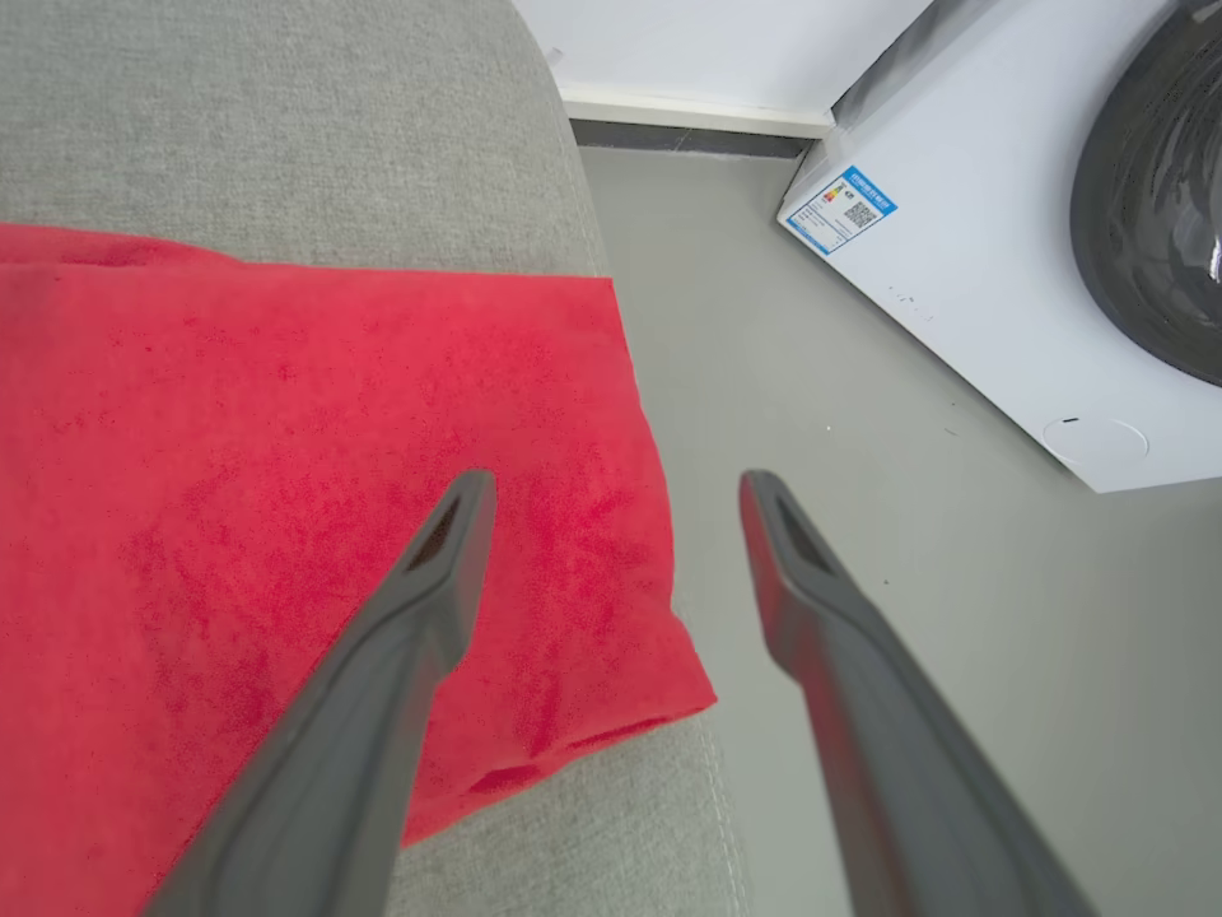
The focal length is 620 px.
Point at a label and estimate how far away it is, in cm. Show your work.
Pixel: (848, 205)
Edges: (807, 239), (875, 186)
Size in the image = √((875 - 807)² + (239 - 186)²) = 86 px
Physical size ≈ 9.2 cm
Distance from the camera = focal length × physical size / size in the image = 620 × 9.2 / 86 = 66.3 cm
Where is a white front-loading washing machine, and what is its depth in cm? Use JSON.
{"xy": [1114, 180], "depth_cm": 50.7}
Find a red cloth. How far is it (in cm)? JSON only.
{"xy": [140, 434], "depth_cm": 13.1}
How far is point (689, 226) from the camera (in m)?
0.704
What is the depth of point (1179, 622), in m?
0.804
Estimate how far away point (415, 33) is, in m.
0.217
